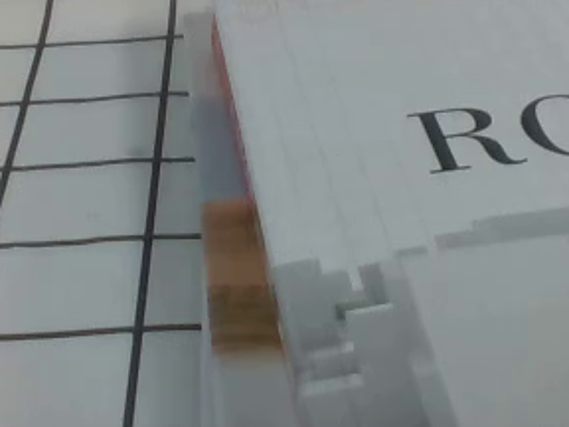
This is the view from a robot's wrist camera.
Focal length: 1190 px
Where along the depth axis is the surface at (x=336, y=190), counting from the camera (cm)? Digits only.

29.3

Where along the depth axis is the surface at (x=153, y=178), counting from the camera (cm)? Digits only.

38.1

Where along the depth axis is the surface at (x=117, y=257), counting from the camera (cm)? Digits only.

35.1

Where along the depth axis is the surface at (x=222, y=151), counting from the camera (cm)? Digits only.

37.3

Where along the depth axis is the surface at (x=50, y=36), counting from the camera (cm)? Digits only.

45.8

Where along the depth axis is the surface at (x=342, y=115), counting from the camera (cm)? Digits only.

31.9

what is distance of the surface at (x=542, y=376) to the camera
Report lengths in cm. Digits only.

23.7

